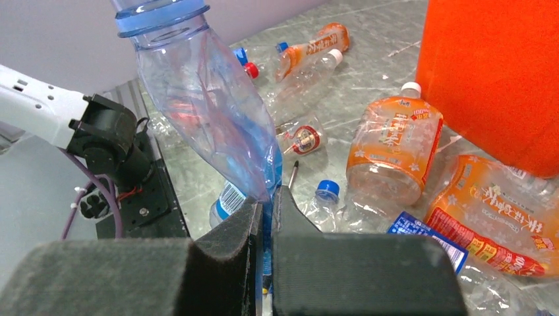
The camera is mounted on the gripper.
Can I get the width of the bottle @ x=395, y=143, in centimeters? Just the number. 10.4
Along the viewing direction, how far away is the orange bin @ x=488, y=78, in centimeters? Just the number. 35.1
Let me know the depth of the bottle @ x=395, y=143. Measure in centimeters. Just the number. 36.7
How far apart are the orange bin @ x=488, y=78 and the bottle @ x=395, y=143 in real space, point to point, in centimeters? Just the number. 13.7
